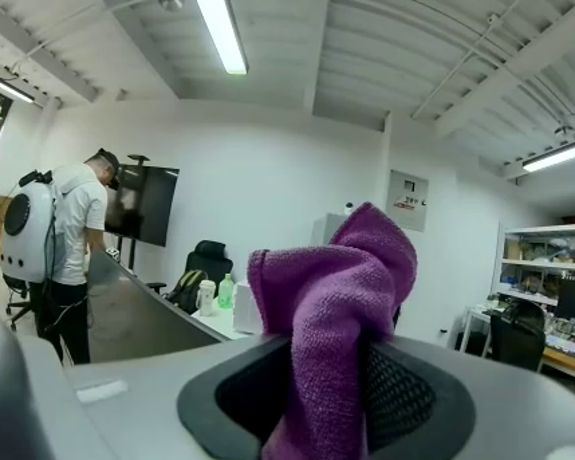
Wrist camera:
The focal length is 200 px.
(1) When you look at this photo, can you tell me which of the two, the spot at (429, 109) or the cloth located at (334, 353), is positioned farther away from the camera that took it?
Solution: spot at (429, 109)
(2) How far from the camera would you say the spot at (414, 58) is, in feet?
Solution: 3.6
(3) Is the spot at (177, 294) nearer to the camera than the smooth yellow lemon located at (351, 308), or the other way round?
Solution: not in view
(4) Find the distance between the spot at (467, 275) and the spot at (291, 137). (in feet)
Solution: 8.3
